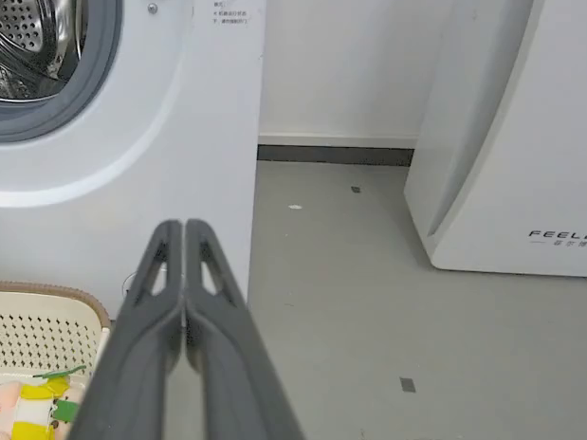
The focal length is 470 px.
In this picture, how far from the camera is the spot at (4, 195), in cm?
About 50.5 cm.
So how far is the spot at (320, 88) from the spot at (4, 195), in cm?
About 67.3 cm.
How far away from the viewer does the spot at (571, 326) sit, in cm?
About 78.2 cm.
